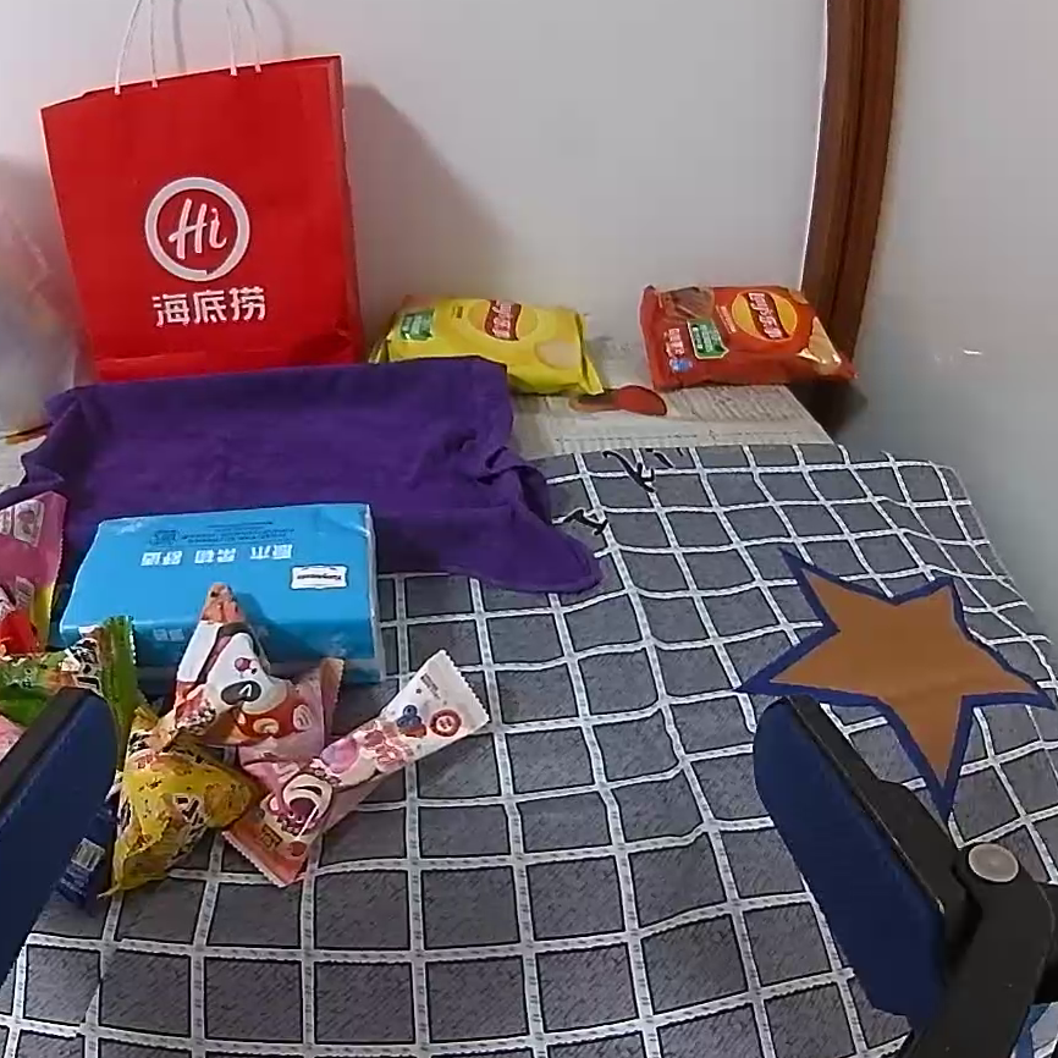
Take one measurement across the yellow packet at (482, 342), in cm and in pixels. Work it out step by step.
Real size ~ 16.8 cm
Opposite edges: (388, 332), (588, 354)
Apparent size = sqrt((588 - 388)**2 + (354 - 332)**2) = 201 px
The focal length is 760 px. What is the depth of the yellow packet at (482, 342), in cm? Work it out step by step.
Distance from the camera = focal length * real size / apparent size = 760 * 16.8 / 201 = 63.5 cm
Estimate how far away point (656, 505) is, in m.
0.48
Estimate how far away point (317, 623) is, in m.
0.34
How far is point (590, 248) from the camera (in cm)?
67.8
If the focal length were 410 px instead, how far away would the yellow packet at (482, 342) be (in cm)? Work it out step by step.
Distance from the camera = focal length * real size / apparent size = 410 * 16.8 / 201 = 34.3 cm
